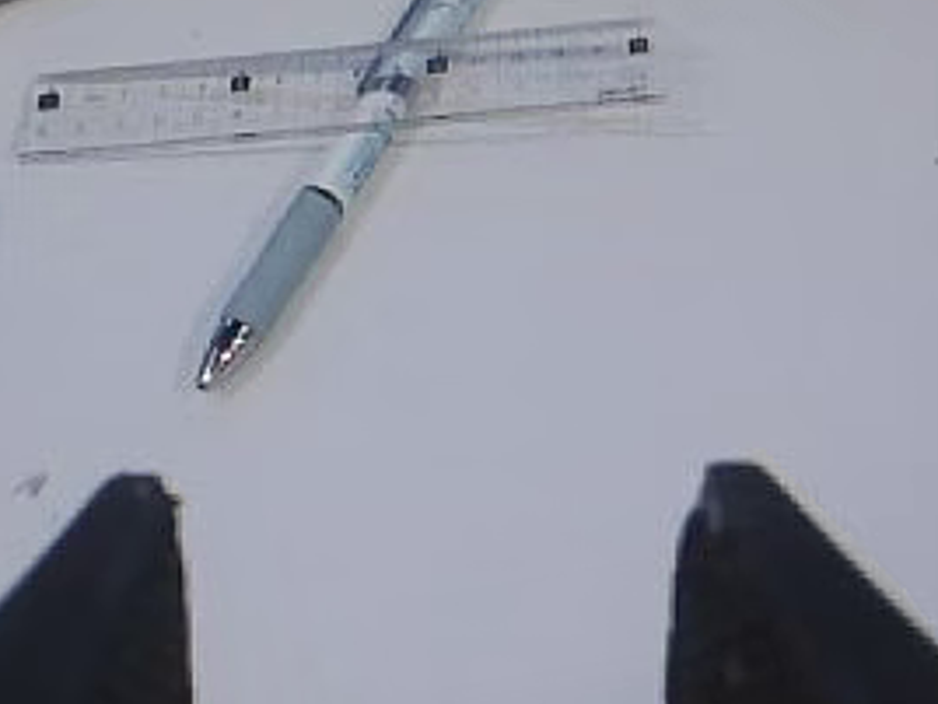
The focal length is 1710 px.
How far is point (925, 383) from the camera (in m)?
0.38
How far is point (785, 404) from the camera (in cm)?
37.4
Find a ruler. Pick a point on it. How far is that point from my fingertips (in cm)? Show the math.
Where the fingertips would meet: at (420, 519), depth ≈ 12.1 cm
Ruler: at (551, 68), depth ≈ 43.1 cm
Forward = object depth - fingertip depth = 43.1 - 12.1 = 31.0 cm
Right of the fingertips ≈ 3.0 cm
Down from the fingertips ≈ -4.8 cm
Straight-line distance = sqrt(forward^2 + right^2 + down^2) = sqrt(31.0^2 + 3.0^2 + (-4.8)^2) = 31.5 cm
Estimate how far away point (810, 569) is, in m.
0.10
